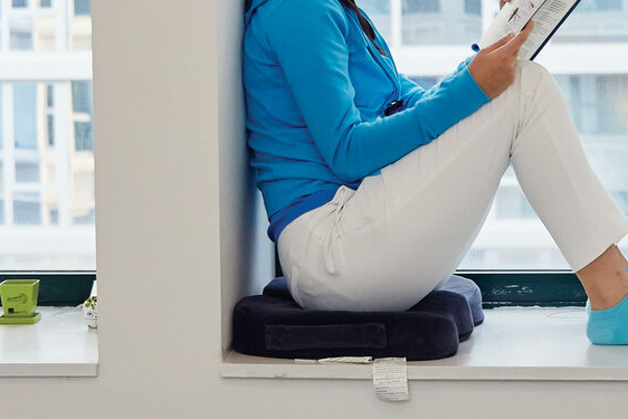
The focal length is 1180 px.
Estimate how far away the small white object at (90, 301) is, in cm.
190.4
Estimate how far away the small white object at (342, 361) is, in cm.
161.7
